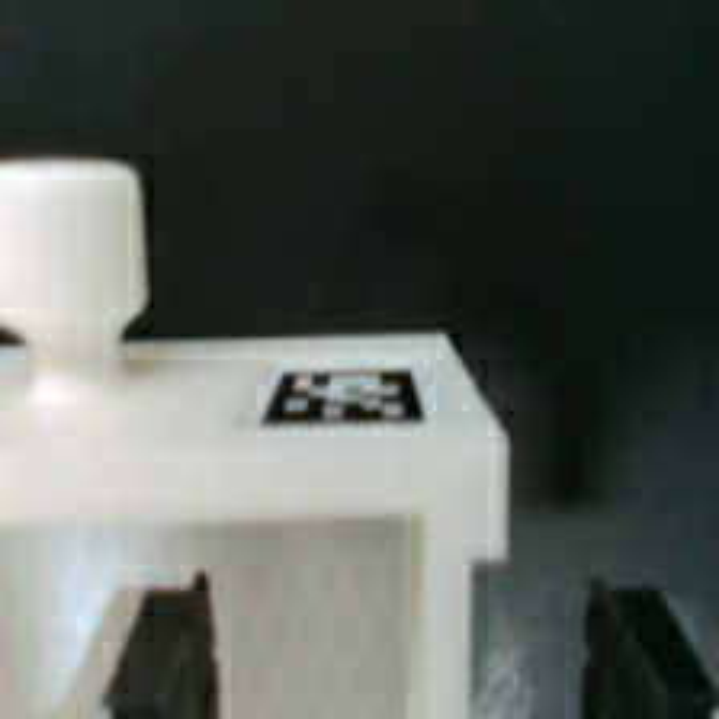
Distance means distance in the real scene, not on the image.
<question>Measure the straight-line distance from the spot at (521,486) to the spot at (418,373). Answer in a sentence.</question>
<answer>The vector from the spot at (521,486) to the spot at (418,373) has a length of 37 mm.</answer>
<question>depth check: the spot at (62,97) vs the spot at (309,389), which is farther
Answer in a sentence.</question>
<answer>Looking at the spot at (62,97) and the spot at (309,389), the one further back is the spot at (62,97).</answer>
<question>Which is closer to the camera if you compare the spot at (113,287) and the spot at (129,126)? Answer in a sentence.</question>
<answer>Looking at the spot at (113,287) and the spot at (129,126), the camera sits closer to the spot at (113,287).</answer>
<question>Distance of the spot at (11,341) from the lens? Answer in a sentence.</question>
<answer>The distance between the lens and the spot at (11,341) is 99 mm.</answer>
